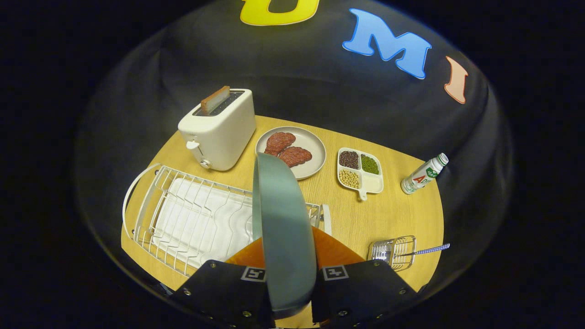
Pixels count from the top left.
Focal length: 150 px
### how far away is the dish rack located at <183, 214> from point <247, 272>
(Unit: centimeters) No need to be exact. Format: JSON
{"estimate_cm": 34}

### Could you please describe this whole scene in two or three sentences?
A light wooden table holds a white toaster with bread in it, a plate with two reddish-brown pieces of food, a divided dish of small foods, a bottle or can, a wire basket and a white rack. In the foreground, a gripper holds a grey-green, rounded object upright. The background is dark, with large colourful letters at the top.

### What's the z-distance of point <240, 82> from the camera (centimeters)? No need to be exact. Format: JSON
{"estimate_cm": 46}

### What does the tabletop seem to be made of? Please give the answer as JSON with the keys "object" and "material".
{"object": "tabletop", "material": "wood or wood-look laminate"}

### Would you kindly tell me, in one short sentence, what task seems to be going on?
The gripper seems to be moving a grey-green dish-like object near the rack.

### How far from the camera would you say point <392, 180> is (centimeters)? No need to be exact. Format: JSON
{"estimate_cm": 44}

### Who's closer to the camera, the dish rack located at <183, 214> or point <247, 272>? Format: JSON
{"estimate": "point <247, 272>"}

